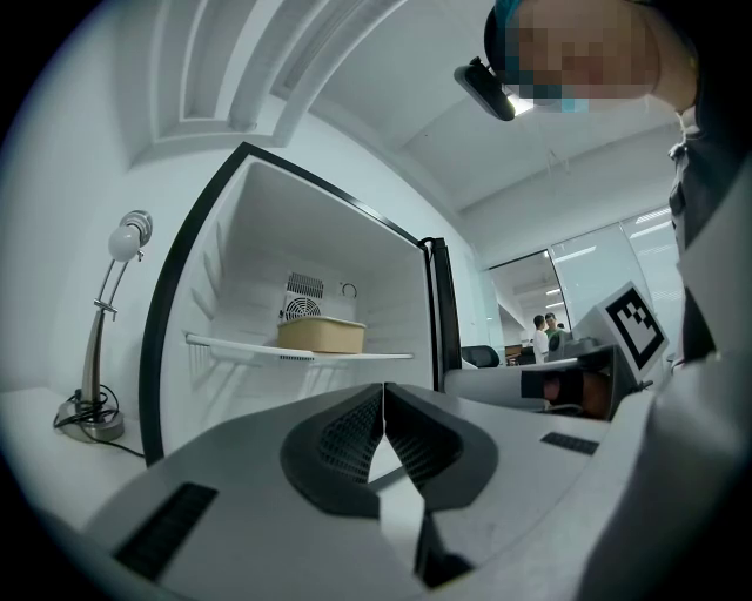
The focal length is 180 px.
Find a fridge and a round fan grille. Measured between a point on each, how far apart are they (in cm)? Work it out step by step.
Fridge: at (273, 244), depth: about 34.7 cm
Round fan grille: at (299, 308), depth: about 38.3 cm
Difference across the image: about 14.9 cm
Depth difference = 38.3 - 34.7 = 3.6 cm
Straight-line distance = sqrt(difference across the image^2 + depth difference^2) = sqrt(14.9^2 + 3.6^2) = 15.3 cm
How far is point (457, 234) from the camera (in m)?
1.973
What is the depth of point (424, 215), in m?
1.435
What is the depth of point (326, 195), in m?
0.249
